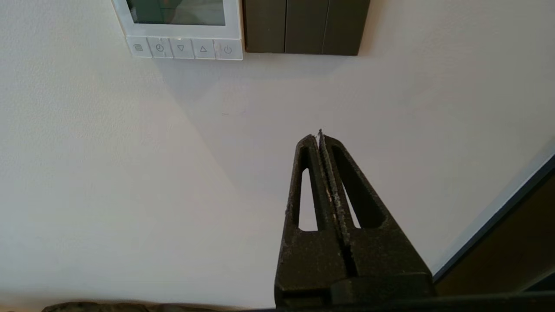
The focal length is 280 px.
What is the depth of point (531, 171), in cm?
34.0
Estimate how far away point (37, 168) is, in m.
0.333
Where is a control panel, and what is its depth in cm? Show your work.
Position in the image: (182, 26)
Edges: (123, 30), (242, 30)
Span in the image = 242 - 123 = 119 px
Real span ≈ 8.4 cm
Distance = focal length × real span / span in the image = 280 × 8.4 / 119 = 19.8 cm
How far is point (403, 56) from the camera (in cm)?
24.1
